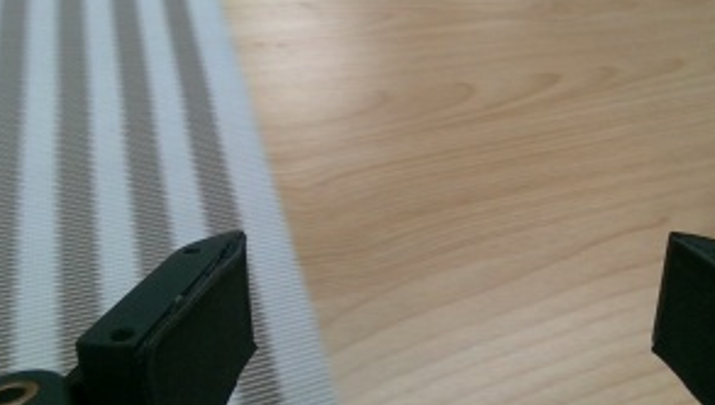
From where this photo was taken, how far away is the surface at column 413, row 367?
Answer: 6.3in
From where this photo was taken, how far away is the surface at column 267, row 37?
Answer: 10.3in
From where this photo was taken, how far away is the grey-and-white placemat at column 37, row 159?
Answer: 7.8in
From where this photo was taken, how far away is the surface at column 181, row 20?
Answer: 10.3in
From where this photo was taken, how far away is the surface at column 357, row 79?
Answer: 9.7in
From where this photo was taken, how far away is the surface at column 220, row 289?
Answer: 3.4in
